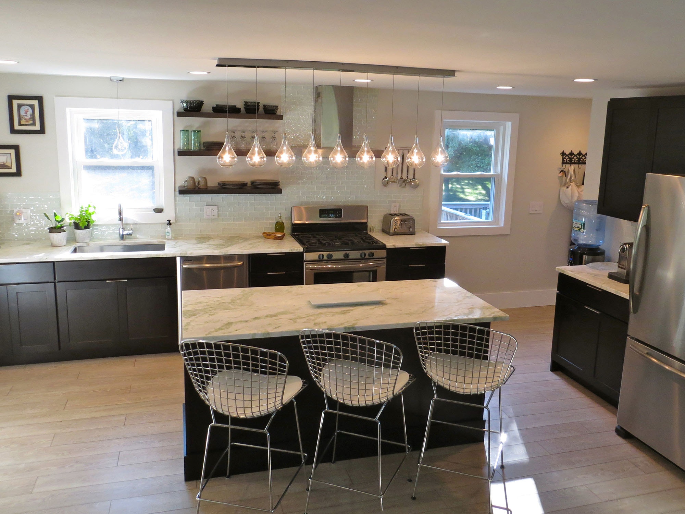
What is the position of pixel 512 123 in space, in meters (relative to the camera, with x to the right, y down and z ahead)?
(1.81, -1.42, 6.02)

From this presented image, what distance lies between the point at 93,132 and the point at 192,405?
125 inches

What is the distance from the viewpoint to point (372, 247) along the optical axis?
5137 millimetres

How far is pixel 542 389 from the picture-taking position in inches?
171

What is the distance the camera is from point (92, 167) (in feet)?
16.9

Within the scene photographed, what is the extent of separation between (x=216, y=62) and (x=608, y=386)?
348 centimetres

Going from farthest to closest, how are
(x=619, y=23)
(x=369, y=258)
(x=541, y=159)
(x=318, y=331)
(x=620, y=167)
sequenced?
1. (x=541, y=159)
2. (x=369, y=258)
3. (x=620, y=167)
4. (x=318, y=331)
5. (x=619, y=23)

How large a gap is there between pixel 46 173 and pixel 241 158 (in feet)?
5.58

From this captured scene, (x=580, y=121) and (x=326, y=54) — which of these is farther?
(x=580, y=121)

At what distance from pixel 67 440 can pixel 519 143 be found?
5022 mm

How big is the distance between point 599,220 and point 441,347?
2.66 metres

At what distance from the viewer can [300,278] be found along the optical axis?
502 cm

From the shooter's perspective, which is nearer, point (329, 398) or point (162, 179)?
point (329, 398)

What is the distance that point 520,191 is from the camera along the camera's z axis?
20.5 feet

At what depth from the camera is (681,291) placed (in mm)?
3133

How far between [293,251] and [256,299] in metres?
1.51

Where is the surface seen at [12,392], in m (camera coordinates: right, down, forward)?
(-2.38, 0.98, 4.09)

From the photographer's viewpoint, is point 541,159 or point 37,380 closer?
point 37,380

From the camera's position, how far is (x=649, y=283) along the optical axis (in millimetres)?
3363

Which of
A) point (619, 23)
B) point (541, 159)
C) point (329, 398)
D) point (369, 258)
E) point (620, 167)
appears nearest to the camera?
point (619, 23)

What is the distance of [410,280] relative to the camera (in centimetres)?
410

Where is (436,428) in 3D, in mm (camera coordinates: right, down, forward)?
(569, 1038, 3434)

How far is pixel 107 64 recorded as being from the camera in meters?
3.93
